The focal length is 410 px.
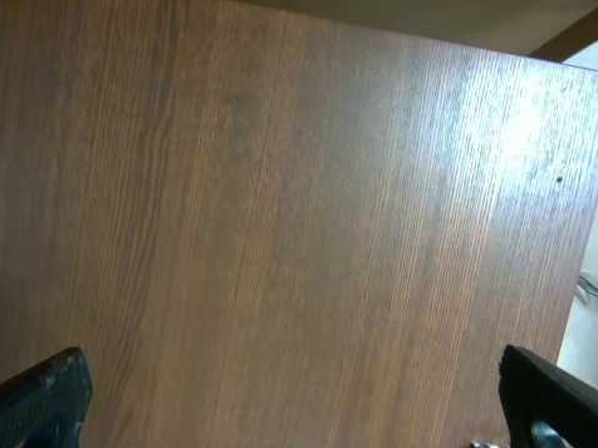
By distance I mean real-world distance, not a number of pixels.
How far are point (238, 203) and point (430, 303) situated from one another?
194 millimetres

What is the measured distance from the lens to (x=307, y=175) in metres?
0.354

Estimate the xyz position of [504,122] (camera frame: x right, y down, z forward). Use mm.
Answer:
(178, -88, 358)

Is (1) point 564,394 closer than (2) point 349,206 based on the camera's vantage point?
Yes

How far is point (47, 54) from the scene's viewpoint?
0.334 meters

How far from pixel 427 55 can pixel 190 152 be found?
0.219 metres

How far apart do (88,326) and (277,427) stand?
0.639 feet

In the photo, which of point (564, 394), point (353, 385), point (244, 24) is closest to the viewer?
point (564, 394)

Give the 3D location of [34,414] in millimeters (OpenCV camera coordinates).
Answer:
(-50, 36, 74)

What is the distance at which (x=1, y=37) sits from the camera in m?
0.331

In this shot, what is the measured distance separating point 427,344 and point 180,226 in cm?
24.7

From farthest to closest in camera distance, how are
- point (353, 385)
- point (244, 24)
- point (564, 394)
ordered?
point (353, 385) > point (244, 24) > point (564, 394)

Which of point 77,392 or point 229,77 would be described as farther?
point 229,77

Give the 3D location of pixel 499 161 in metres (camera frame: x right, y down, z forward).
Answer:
(0.175, -0.055, 0.361)

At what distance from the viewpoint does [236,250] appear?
1.175ft

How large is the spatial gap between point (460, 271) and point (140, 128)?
308 mm

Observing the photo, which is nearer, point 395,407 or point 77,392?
point 77,392

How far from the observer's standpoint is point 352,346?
0.372 metres

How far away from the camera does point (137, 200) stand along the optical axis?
1.147 feet

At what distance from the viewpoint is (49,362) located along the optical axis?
0.082 m

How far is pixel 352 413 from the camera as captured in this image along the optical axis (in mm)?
379

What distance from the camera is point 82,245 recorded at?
35.1 cm

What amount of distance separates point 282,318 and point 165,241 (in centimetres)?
12.4
